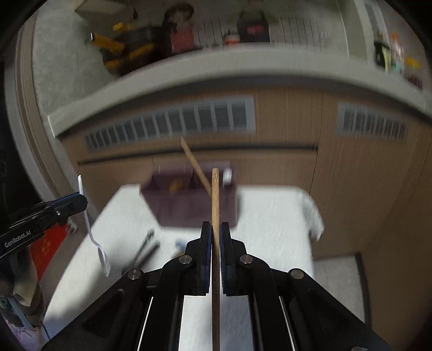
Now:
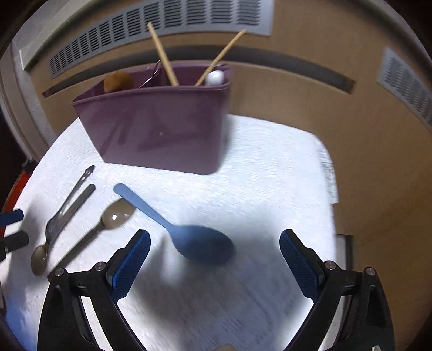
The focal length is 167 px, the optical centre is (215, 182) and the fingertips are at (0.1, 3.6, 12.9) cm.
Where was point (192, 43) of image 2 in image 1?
[206, 141]
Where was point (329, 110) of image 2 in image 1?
[304, 168]
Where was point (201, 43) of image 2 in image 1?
[212, 141]
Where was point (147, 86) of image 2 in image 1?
[192, 188]
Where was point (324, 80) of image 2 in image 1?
[296, 148]
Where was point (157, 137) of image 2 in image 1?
[195, 211]
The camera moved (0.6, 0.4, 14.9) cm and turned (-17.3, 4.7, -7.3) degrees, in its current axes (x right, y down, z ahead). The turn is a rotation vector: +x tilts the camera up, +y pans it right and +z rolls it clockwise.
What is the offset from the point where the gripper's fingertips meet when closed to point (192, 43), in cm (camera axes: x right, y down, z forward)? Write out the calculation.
Same point in image 1: (206, 141)
Lens distortion: too large to triangulate
Estimated depth: about 18.7 cm
Right of the camera: about -3.5 cm
Down from the camera: about -21.6 cm
From the fingertips = (right, down, depth) - fingertips = (-3.5, -21.6, 18.7) - (0.1, 3.6, 12.9) = (-3.6, -25.2, 5.8) cm
If I closed now, would that point be between the fingertips? no
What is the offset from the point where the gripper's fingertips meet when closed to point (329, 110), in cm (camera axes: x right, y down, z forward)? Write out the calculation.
Same point in image 1: (304, 168)
Lens distortion: too large to triangulate
Estimated depth: about 21.3 cm
Right of the camera: about 19.4 cm
Down from the camera: about -12.3 cm
From the fingertips = (right, down, depth) - fingertips = (19.4, -12.3, 21.3) - (0.1, 3.6, 12.9) = (19.3, -15.9, 8.4) cm
If I closed now, would that point be between the fingertips? no
